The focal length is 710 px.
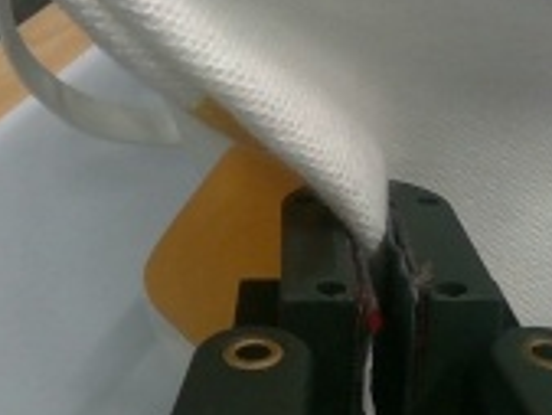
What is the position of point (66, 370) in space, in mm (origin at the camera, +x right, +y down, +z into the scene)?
(-84, 66, 286)

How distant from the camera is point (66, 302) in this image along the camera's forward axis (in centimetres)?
30.8

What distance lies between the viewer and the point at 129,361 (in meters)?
0.288

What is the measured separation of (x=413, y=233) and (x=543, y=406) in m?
0.033

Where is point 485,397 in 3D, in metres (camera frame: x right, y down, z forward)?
(0.022, 0.020, 0.074)

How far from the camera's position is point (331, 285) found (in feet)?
0.276

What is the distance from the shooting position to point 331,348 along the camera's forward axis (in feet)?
0.266

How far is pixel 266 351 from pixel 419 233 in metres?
0.029

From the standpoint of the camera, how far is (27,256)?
0.326m

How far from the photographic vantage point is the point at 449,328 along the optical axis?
0.078 meters

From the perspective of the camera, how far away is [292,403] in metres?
0.066

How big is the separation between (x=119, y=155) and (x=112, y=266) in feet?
0.238

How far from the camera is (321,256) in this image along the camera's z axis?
0.295ft

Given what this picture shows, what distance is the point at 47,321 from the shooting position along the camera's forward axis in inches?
11.87

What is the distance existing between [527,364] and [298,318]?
0.082 ft

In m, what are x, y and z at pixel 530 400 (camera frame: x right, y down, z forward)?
(0.024, 0.018, 0.065)
